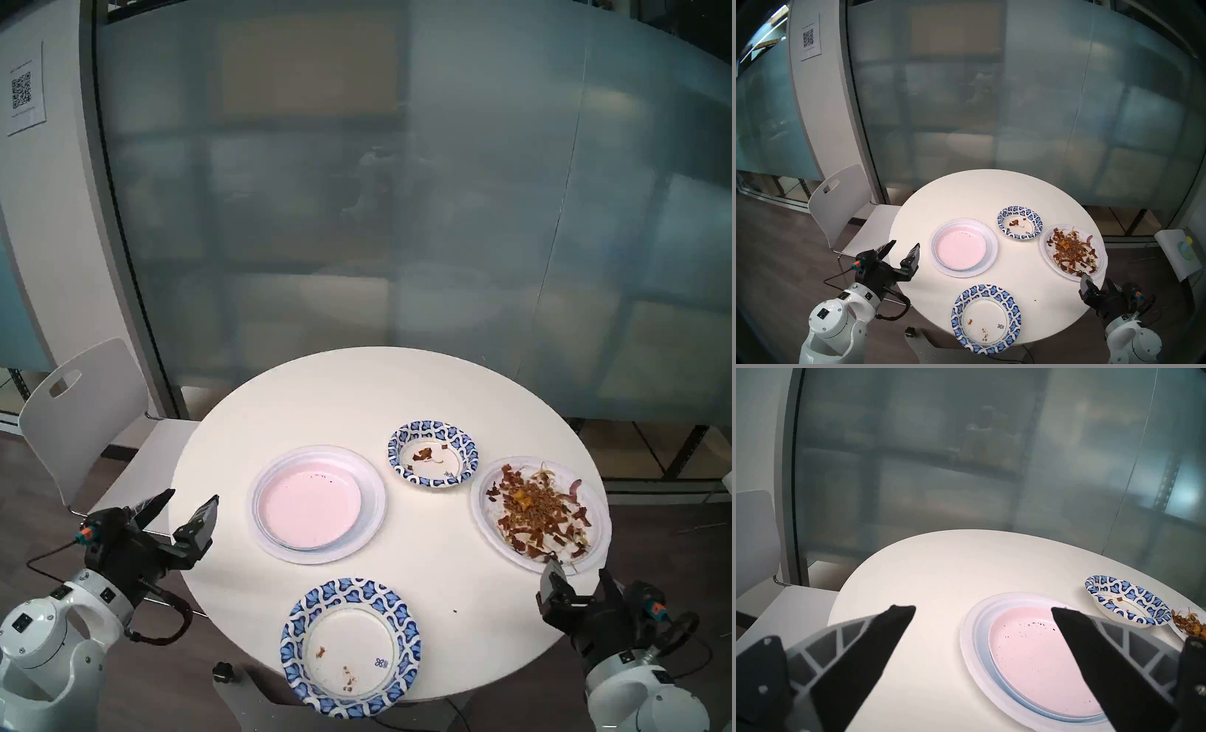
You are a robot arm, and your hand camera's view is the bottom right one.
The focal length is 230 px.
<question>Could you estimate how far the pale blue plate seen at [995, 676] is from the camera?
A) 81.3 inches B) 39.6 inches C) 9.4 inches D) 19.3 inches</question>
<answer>C</answer>
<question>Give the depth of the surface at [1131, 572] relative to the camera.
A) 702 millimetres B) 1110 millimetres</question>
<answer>A</answer>
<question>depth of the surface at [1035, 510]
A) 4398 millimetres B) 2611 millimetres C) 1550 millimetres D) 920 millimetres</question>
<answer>D</answer>
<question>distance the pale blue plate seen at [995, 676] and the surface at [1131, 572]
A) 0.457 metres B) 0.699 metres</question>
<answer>B</answer>
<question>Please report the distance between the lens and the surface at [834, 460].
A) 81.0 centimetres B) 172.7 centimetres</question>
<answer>A</answer>
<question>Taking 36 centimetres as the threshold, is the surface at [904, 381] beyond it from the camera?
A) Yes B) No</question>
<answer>A</answer>
